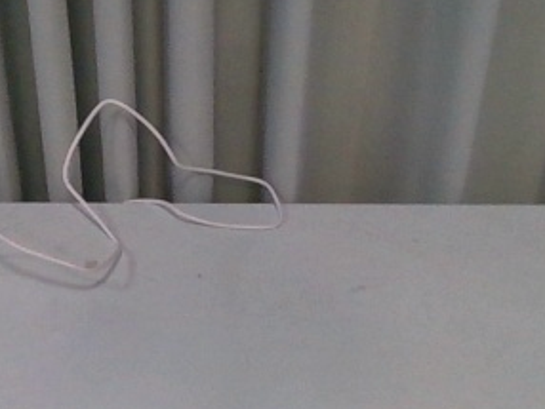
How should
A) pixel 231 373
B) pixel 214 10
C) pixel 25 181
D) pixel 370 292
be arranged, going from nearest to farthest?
pixel 231 373, pixel 370 292, pixel 214 10, pixel 25 181

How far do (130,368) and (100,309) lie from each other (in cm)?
6.2

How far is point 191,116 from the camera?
1.922 ft

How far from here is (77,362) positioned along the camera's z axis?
41.6cm

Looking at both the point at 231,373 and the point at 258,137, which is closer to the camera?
the point at 231,373

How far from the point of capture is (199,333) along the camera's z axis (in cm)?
44.8

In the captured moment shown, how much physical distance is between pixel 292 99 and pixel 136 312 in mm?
220

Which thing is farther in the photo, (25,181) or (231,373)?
(25,181)

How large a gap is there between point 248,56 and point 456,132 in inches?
6.88

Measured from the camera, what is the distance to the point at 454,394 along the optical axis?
41.6cm

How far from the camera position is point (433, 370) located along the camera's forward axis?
433 mm

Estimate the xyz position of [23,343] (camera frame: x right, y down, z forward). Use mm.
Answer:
(-146, 82, 428)

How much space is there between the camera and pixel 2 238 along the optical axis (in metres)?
0.53

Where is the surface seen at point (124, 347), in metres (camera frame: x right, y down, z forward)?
(-0.086, 0.083, 0.431)

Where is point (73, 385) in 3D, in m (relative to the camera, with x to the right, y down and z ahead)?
(-0.109, 0.099, 0.399)

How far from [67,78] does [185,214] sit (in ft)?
0.45

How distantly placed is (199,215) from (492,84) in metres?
0.25

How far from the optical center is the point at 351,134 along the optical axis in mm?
639

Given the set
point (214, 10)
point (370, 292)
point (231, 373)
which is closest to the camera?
point (231, 373)

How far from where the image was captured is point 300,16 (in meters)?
0.57

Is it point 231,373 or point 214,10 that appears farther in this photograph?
point 214,10

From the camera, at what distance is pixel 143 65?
1.917 feet

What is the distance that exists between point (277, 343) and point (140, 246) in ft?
0.47
